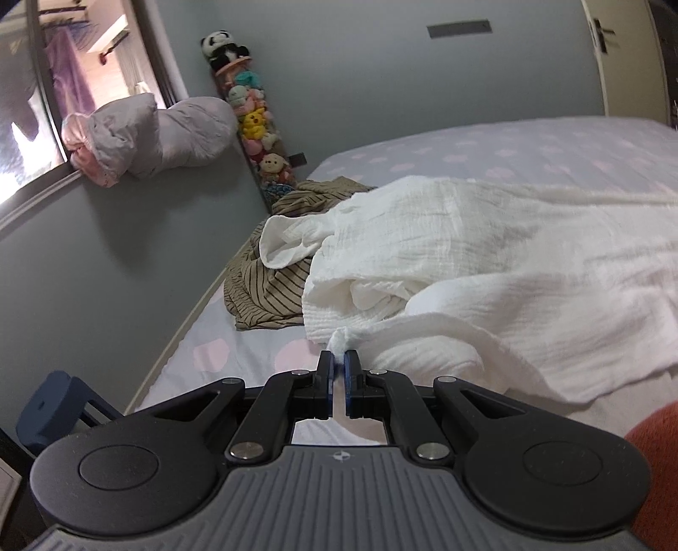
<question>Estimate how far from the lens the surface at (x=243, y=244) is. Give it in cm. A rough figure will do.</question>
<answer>Roughly 187 centimeters.</answer>
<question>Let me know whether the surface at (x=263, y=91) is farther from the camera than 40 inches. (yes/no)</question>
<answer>Yes.</answer>
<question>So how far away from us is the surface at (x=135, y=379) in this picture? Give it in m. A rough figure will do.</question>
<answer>About 1.08 meters from the camera.</answer>
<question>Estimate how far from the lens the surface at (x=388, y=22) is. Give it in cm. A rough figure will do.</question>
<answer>142 centimeters from the camera.</answer>
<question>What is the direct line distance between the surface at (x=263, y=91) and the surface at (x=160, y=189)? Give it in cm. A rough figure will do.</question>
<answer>~101 centimeters</answer>
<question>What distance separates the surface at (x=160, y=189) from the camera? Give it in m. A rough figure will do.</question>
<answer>Close to 1.27 meters.</answer>
